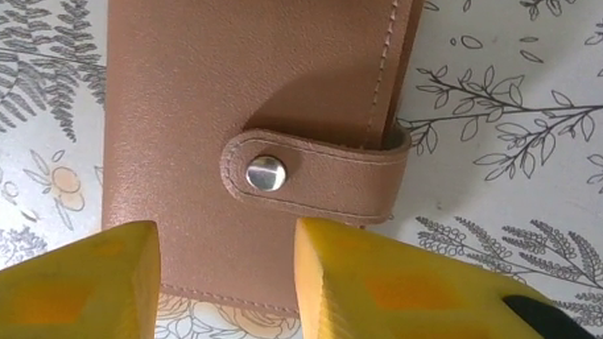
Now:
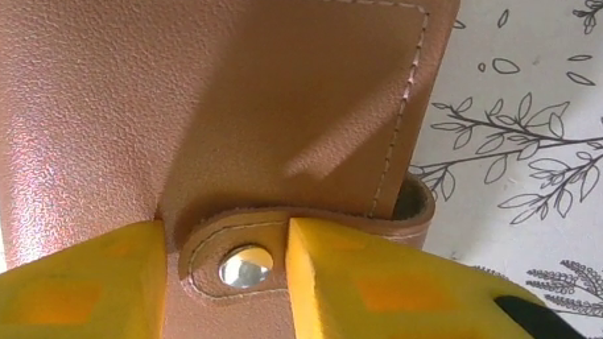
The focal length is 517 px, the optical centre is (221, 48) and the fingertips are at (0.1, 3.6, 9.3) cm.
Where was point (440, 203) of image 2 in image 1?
[426, 154]
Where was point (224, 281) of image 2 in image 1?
[250, 182]
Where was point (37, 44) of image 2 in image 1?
out of view
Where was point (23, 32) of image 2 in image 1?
out of view
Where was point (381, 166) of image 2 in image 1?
[371, 98]
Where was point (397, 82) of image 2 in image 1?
[380, 31]
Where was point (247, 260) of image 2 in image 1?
[267, 168]
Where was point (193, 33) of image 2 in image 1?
out of view
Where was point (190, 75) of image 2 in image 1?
[240, 17]
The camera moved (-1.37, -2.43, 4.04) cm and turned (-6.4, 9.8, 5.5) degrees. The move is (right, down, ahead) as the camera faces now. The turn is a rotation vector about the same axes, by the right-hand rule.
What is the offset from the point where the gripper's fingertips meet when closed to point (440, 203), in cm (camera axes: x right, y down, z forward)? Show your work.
Same point in image 1: (426, 154)
Lens distortion: small
Corrected for the turn = (426, 154) rotated by (6.4, -9.8, -5.5) degrees = (333, 76)
Parallax in y = 76 − 203 = -127 px
Pixels from centre = 76 − 48 = 28 px
Depth = (focal length × move down − pixels from centre × move ahead) ÷ parallax = (517 × (-2.43) − 28 × 4.04) ÷ (-127) = (-1256.31 − 113.12) ÷ (-127) = -1369.43 ÷ (-127) = 10.8 cm
Right of the camera = (x − centre x) × depth ÷ focal length = (440 − 221) × 10.8 ÷ 517 = 4.6 cm
Down from the camera = (y − centre y) × depth ÷ focal length = (203 − 48) × 10.8 ÷ 517 = 3.2 cm
From the fingertips = (right, down, depth) − fingertips = (4.6, 3.2, 10.8) − (0.1, 3.6, 9.3) = (4.5, -0.4, 1.5) cm
Would closing now pinch that exact spot? maybe
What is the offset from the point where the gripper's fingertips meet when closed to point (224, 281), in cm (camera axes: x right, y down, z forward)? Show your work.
Same point in image 1: (250, 182)
Lens distortion: small
Corrected for the turn = (250, 182) rotated by (6.4, -9.8, -5.5) degrees = (171, 123)
Parallax in y = 123 − 281 = -158 px
Pixels from centre = 123 − 48 = 75 px
Depth = (focal length × move down − pixels from centre × move ahead) ÷ parallax = (517 × (-2.43) − 75 × 4.04) ÷ (-158) = (-1256.31 − 303) ÷ (-158) = -1559.31 ÷ (-158) = 9.9 cm
Right of the camera = (x − centre x) × depth ÷ focal length = (224 − 221) × 9.9 ÷ 517 = 0.1 cm
Down from the camera = (y − centre y) × depth ÷ focal length = (281 − 48) × 9.9 ÷ 517 = 4.5 cm
From the fingertips = (right, down, depth) − fingertips = (0.1, 4.5, 9.9) − (0.1, 3.6, 9.3) = (0.0, 0.9, 0.6) cm
Would closing now pinch that exact spot? maybe
